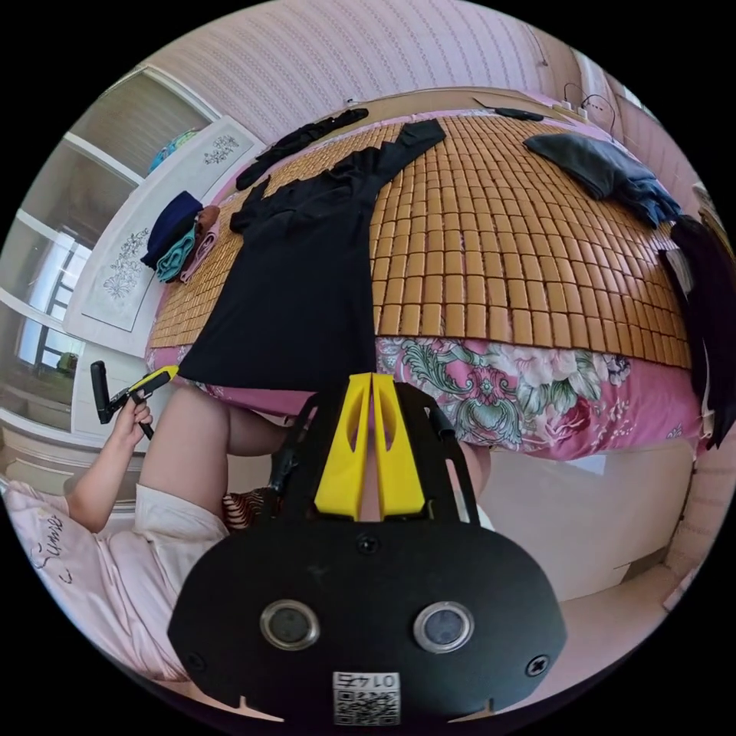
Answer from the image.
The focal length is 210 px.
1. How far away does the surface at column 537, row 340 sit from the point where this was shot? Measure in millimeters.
176 millimeters
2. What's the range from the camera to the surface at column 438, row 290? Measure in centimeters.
22.6 centimeters
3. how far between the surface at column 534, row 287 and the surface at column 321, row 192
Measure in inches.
19.2 inches
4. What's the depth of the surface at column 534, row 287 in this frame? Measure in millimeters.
185 millimeters
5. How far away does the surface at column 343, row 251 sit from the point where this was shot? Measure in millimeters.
299 millimeters
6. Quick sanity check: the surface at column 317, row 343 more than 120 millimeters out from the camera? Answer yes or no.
Yes
